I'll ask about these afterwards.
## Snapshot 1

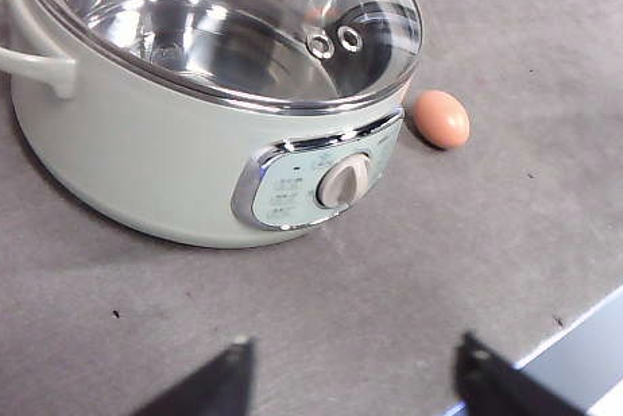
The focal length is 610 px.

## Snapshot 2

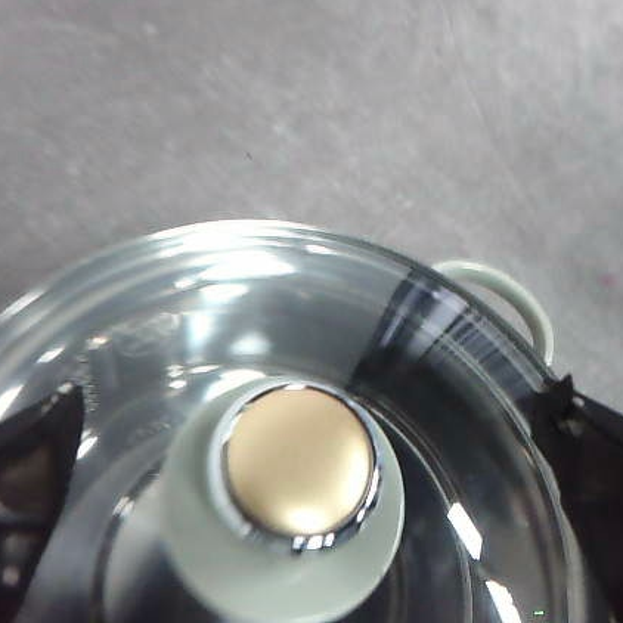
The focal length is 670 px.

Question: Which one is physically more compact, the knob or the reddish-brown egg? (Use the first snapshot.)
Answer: the knob

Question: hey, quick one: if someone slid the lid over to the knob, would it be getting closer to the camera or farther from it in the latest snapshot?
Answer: closer

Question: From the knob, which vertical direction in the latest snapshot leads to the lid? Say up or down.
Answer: up

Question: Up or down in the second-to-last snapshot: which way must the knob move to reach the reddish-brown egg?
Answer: up

